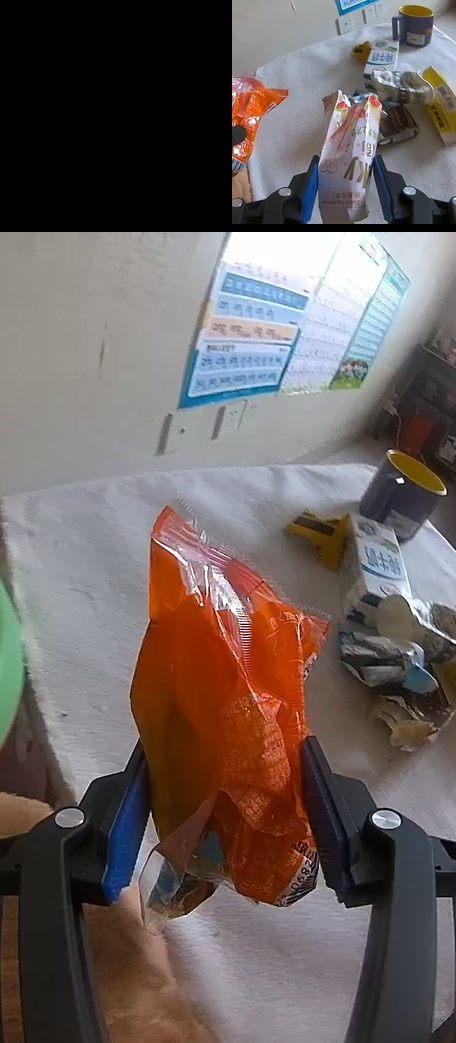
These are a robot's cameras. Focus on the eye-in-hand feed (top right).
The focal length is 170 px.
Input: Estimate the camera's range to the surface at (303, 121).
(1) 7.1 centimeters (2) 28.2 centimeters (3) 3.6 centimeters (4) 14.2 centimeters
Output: (2)
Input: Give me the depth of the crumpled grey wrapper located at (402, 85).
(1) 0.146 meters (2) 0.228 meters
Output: (2)
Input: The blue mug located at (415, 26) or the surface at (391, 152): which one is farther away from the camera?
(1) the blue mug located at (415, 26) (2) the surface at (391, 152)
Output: (1)
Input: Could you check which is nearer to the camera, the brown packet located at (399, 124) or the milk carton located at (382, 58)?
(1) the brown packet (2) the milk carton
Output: (1)
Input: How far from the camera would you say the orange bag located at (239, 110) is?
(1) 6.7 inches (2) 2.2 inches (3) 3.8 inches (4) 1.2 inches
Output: (1)
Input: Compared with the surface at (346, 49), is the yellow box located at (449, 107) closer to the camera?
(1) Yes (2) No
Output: (1)
